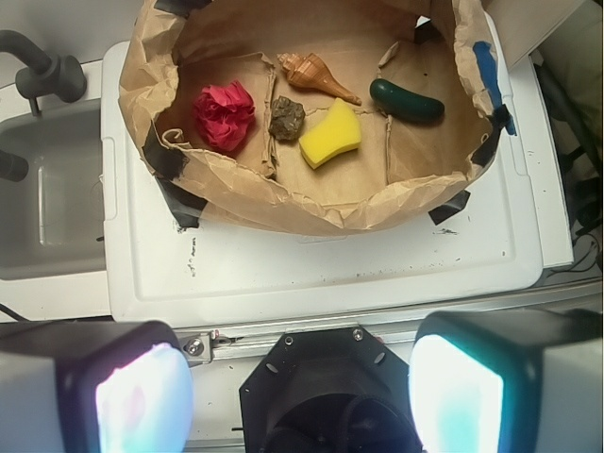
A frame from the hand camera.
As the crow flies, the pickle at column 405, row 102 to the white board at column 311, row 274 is 17.2 centimeters.
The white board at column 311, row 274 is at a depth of 28.0 centimeters.
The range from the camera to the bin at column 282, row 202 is 16.0 centimeters.
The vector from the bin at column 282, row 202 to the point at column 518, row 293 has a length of 25.3 centimeters.
